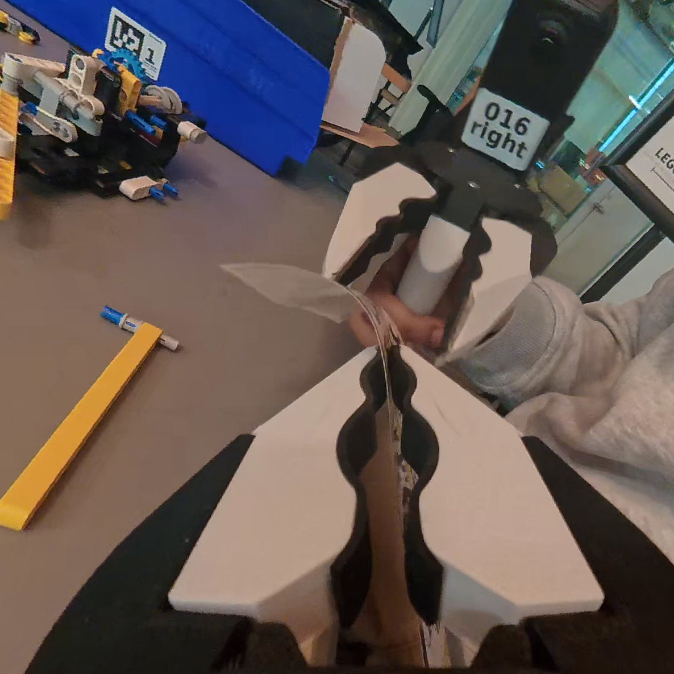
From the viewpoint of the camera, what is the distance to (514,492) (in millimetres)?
76

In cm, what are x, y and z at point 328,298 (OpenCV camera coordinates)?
(-0.1, -1.1, 14.9)

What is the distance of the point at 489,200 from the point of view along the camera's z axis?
0.722 ft

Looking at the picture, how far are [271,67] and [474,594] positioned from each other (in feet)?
1.41

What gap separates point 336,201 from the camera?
0.52m

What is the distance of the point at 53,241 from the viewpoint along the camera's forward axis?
237mm

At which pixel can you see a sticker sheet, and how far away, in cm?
[299, 289], 14.8 cm

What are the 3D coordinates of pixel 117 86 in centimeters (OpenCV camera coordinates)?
(-10.9, -12.6, 27.4)

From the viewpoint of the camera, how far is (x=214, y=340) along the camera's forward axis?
0.24 meters

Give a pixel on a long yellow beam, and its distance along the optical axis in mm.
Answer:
(78, 429), 161 mm

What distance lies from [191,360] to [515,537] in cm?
18.4

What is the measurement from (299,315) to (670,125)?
61.1 cm

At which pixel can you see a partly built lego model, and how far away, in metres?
(45, 125), 0.271 metres

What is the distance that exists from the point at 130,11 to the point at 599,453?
0.46m

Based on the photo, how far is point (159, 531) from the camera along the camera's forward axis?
0.247 feet

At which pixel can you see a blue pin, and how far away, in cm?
[116,317], 21.2 cm

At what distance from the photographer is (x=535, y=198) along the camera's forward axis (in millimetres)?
241

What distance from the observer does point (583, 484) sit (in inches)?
2.99
